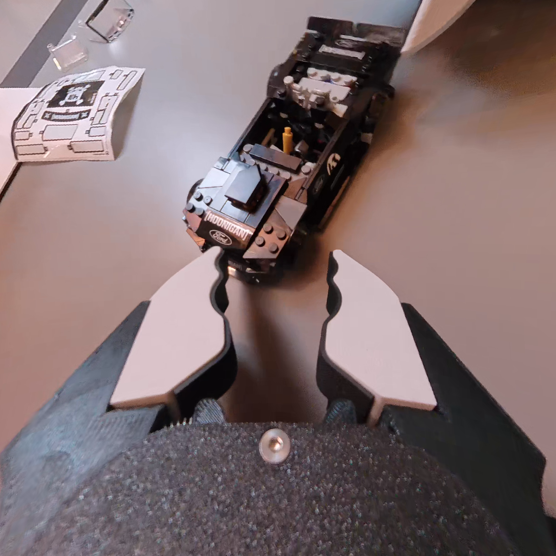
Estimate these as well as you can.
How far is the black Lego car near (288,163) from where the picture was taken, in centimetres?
Somewhere near 13.9 centimetres.
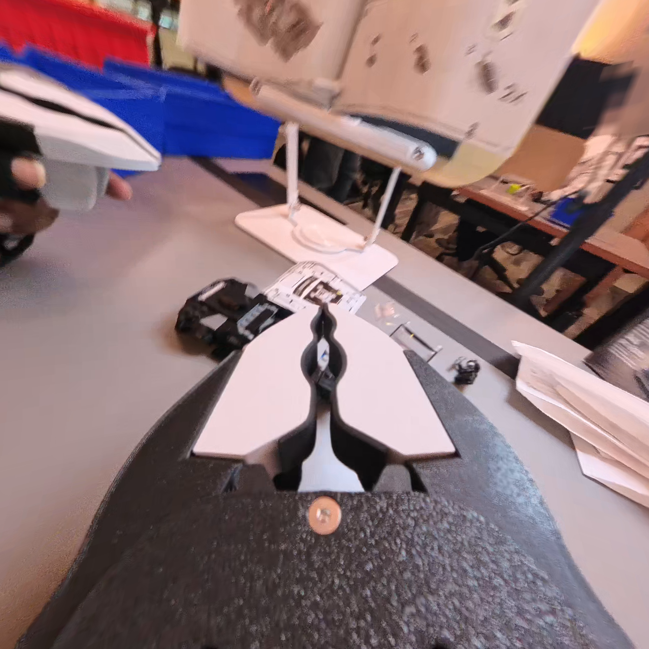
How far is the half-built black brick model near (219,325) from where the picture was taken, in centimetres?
Somewhere near 21.4 centimetres.
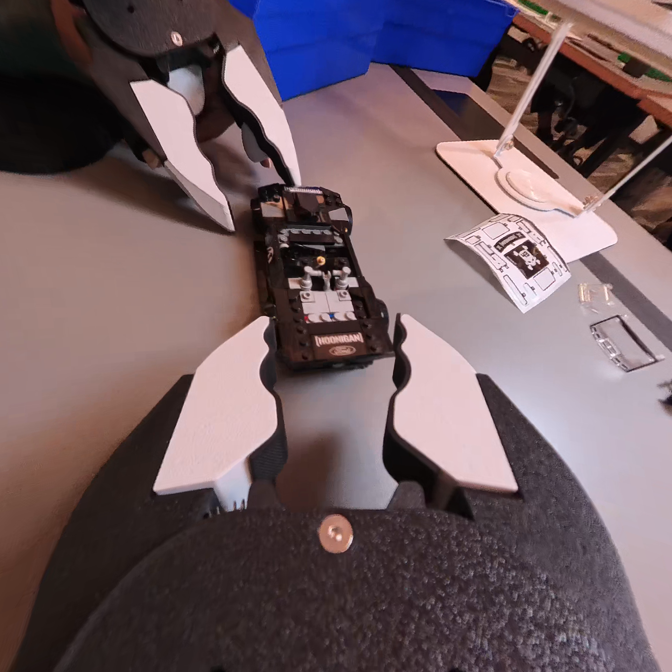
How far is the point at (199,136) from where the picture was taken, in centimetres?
Somewhere near 23.8 centimetres.
